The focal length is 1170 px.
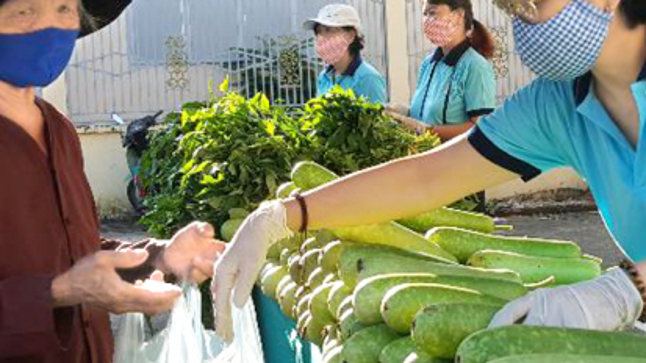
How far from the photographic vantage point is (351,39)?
6963mm

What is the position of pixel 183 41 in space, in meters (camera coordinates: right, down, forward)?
(-1.56, -1.59, 13.57)

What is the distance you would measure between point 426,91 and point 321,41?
2.42ft

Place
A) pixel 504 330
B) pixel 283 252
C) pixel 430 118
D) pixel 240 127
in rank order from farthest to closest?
pixel 430 118 → pixel 240 127 → pixel 283 252 → pixel 504 330

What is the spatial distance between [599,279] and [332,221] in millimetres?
953

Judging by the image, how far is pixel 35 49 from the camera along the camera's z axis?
93.4 inches

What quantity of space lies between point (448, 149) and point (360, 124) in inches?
81.6

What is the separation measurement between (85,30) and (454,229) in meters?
1.28

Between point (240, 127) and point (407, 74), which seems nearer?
point (240, 127)

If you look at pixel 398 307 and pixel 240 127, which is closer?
pixel 398 307

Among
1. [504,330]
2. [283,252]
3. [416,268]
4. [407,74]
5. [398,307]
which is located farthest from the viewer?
[407,74]

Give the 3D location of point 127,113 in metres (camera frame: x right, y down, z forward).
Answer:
(-2.17, -0.78, 13.67)

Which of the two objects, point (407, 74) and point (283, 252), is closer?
point (283, 252)

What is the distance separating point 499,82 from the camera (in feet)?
43.9

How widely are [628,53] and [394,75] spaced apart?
11.3 m

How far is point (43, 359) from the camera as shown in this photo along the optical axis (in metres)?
2.40

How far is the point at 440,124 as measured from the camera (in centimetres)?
641

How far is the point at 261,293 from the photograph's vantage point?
3970 millimetres

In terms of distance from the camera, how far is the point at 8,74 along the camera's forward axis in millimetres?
2378

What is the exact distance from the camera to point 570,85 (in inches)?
92.0

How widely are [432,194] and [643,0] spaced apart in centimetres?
76

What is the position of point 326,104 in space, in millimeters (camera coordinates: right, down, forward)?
(14, -316, 4822)

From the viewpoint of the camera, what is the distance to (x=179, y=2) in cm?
1362
